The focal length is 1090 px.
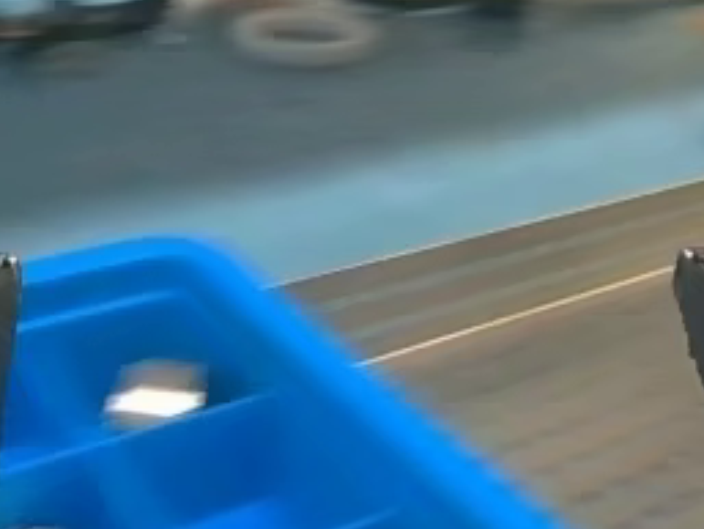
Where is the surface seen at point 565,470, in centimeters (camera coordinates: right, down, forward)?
(6.7, 6.4, 35.8)

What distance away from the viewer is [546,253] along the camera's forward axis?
1.457 ft

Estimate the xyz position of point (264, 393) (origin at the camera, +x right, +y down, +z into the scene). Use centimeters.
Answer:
(-2.5, 3.5, 30.8)

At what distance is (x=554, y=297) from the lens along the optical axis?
45.2 centimetres

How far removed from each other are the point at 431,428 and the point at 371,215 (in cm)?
25.4

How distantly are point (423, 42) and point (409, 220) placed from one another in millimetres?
306

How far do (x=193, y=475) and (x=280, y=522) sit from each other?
1.06 inches

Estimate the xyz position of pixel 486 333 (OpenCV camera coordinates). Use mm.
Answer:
(51, 25, 429)

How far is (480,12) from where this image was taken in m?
0.857

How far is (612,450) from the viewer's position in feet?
1.208

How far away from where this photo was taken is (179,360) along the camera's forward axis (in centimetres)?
33.8

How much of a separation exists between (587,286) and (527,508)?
0.741 feet

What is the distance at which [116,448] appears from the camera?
11.32 inches

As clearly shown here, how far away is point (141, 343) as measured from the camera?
33.3 cm

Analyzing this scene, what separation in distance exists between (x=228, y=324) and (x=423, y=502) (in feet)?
0.308

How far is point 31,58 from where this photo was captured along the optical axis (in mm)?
707

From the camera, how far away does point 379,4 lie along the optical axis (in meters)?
0.852
